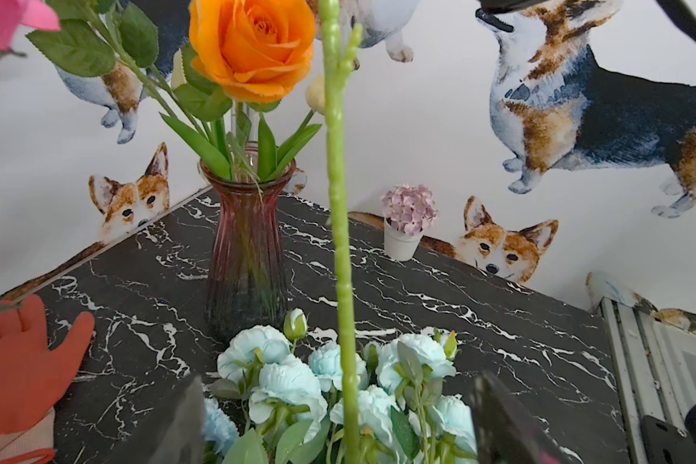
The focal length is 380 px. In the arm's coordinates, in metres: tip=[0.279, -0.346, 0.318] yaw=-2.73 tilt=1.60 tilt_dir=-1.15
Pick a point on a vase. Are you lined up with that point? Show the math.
Vase: at (245, 246)
Going straight down, the gripper lands: below the picture
Offset right in the picture ≈ -0.083 m
Offset up in the picture ≈ 0.271 m
Picture right, in the arm's axes = (cos(yaw), sin(yaw)) = (cos(-2.73), sin(-2.73)) = (-0.916, -0.400)
Picture up, in the arm's axes = (-sin(yaw), cos(yaw)) = (0.400, -0.916)
Move = offset right * picture right + offset up * picture up = -0.083 * (-0.916, -0.400) + 0.271 * (0.400, -0.916) = (0.184, -0.215) m
Target = tip + move = (0.279, -0.346) + (0.184, -0.215) = (0.463, -0.561) m
Length of the move = sqrt(0.184^2 + (-0.215)^2) = 0.283 m
Lined up (within 0.02 m)? 0.283 >= 0.02, so no
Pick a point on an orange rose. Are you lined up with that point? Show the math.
Orange rose: at (251, 30)
Going straight down, the gripper lands: below the picture
Offset right in the picture ≈ -0.057 m
Offset up in the picture ≈ 0.156 m
Picture right, in the arm's axes = (cos(yaw), sin(yaw)) = (cos(-2.73), sin(-2.73)) = (-0.916, -0.400)
Picture up, in the arm's axes = (-sin(yaw), cos(yaw)) = (0.400, -0.916)
Move = offset right * picture right + offset up * picture up = -0.057 * (-0.916, -0.400) + 0.156 * (0.400, -0.916) = (0.115, -0.120) m
Target = tip + move = (0.279, -0.346) + (0.115, -0.120) = (0.394, -0.466) m
Length of the move = sqrt(0.115^2 + (-0.120)^2) = 0.166 m
Lined up (within 0.02 m)? 0.166 >= 0.02, so no
